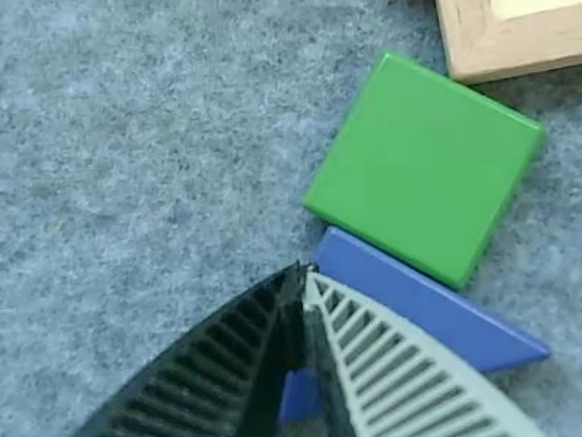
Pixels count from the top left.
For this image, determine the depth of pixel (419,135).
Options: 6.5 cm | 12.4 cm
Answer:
12.4 cm
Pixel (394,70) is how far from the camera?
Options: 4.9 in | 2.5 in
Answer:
4.9 in
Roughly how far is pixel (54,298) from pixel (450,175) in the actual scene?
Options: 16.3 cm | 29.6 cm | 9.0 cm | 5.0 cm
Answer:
9.0 cm
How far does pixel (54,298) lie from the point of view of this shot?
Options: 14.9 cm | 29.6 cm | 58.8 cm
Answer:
14.9 cm
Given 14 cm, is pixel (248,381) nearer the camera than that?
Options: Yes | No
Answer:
Yes
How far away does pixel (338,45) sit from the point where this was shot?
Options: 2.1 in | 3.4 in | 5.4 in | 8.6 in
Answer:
5.4 in
